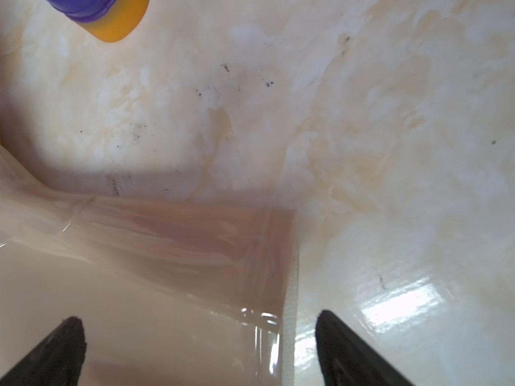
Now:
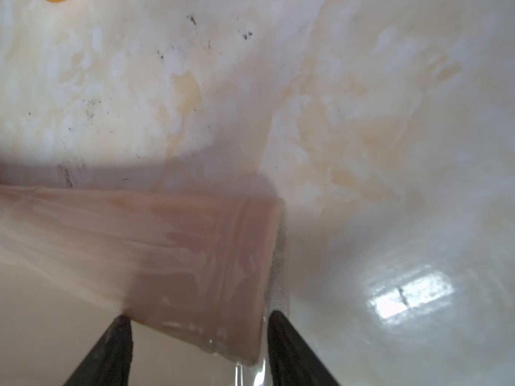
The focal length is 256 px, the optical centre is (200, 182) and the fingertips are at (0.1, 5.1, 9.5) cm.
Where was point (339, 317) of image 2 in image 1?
[336, 299]
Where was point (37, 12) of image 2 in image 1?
[91, 49]
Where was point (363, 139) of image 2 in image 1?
[355, 167]
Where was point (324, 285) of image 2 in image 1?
[325, 275]
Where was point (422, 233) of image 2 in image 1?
[397, 237]
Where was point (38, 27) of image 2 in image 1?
[91, 61]
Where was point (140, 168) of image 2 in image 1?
[179, 181]
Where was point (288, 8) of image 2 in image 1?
[302, 67]
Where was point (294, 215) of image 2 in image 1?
[303, 222]
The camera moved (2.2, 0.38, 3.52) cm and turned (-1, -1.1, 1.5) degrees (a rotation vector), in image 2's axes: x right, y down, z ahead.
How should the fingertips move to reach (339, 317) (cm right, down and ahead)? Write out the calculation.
Match in image 1: (336, 299)
Lens distortion: small
Corrected for the turn = (336, 299) rotated by (1, 1.1, -1.5) degrees = (344, 291)
Shift in y = 291 − 317 = -26 px
Pixels from centre = 291 − 182 = 109 px
Depth = (focal length × move down − pixels from centre × move ahead) ÷ shift = (256 × 0.38 − 109 × 3.52) ÷ (-26) = (97.28 − 383.68) ÷ (-26) = -286.4 ÷ (-26) = 11.0 cm
Right of the camera ≈ 6.0 cm
Down from the camera ≈ 5.4 cm
From the fingertips = (right, down, depth) − fingertips = (6.0, 5.4, 11.0) − (0.1, 5.1, 9.5) = (5.9, 0.3, 1.5) cm
Would the fingertips close on that exact spot? no
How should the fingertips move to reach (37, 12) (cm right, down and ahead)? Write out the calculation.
Match in image 1: (91, 49)
Lens distortion: small
Corrected for the turn = (91, 49) rotated by (1, 1.1, -1.5) degrees = (92, 47)
Shift in x = 92 − 37 = 55 px
Pixels from centre = 92 − 200 = -108 px
Depth = (focal length × move right − pixels from centre × move ahead) ÷ shift = (256 × 2.2 − (-108) × 3.52) ÷ 55 = (563.2 − (-380.16)) ÷ 55 = 943.36 ÷ 55 = 17.2 cm
Right of the camera ≈ -11.0 cm
Down from the camera ≈ -10.7 cm
From the fingertips = (right, down, depth) − fingertips = (-11.0, -10.7, 17.2) − (0.1, 5.1, 9.5) = (-11.1, -15.8, 7.7) cm
Would the fingertips close on that exact spot? no
